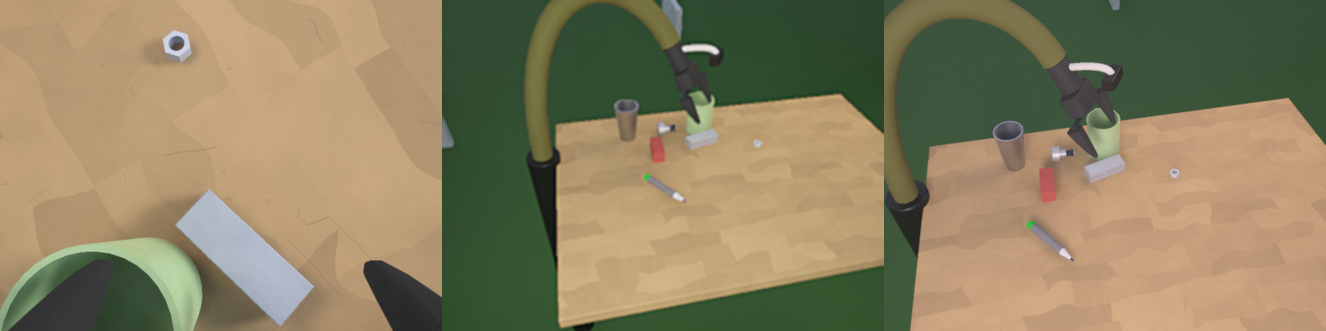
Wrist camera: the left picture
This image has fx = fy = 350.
Prompt: Would you say the nut located at (173, 40) sits under 21 cm away from the camera? Write 1 for yes and 0 for no.
Response: 0

Prompt: Would you say the block located at (244, 257) sits under 9.1 cm away from the camera? Write 1 for yes and 0 for no.
Response: 0

Prompt: Would you say point (422, 196) sits under 20 cm away from the camera? Write 1 for yes and 0 for no.
Response: 0

Prompt: Would you say point (243, 313) sits under 10 cm away from the camera? Write 1 for yes and 0 for no.
Response: 0

Prompt: Would you say point (340, 230) sits under 59 cm away from the camera? Write 1 for yes and 0 for no.
Response: 1

Prompt: Would you say point (90, 143) sits under 10 cm away from the camera? Write 1 for yes and 0 for no.
Response: 0

Prompt: Let me check the distance from point (340, 230) to the nut located at (173, 40). Reply in plain English.
Response: distance from point (340, 230) to the nut located at (173, 40) is roughly 19.0 cm

